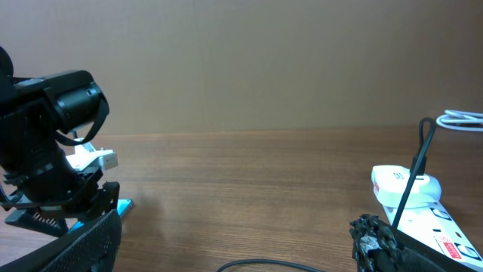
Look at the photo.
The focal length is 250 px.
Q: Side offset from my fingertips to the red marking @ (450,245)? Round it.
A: right: 22 cm
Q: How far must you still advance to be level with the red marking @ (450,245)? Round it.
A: 11 cm
